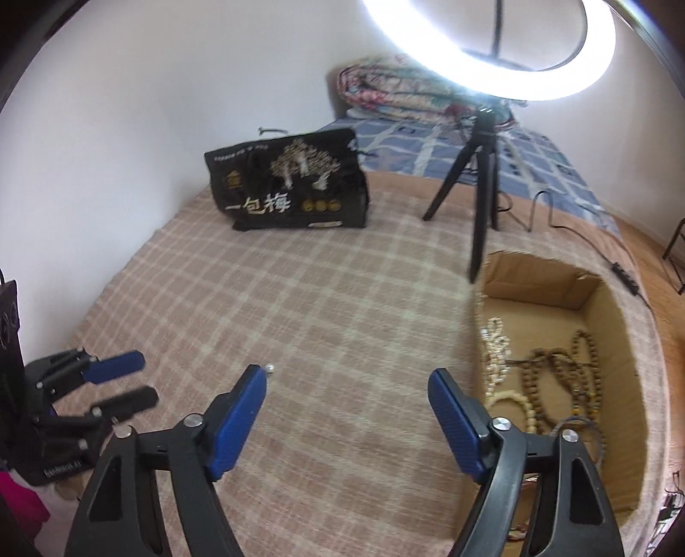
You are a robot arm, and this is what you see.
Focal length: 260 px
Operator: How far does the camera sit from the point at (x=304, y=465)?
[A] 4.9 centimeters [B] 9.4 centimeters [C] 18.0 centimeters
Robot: [C]
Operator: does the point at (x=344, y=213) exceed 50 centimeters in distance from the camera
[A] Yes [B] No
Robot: [B]
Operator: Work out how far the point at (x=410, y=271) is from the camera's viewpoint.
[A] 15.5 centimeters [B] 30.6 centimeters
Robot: [B]
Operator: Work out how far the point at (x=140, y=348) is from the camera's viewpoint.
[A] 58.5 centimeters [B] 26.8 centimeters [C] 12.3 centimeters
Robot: [B]
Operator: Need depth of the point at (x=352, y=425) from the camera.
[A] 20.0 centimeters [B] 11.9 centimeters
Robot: [A]
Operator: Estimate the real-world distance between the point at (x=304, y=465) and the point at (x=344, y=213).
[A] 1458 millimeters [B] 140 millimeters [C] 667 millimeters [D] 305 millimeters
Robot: [D]
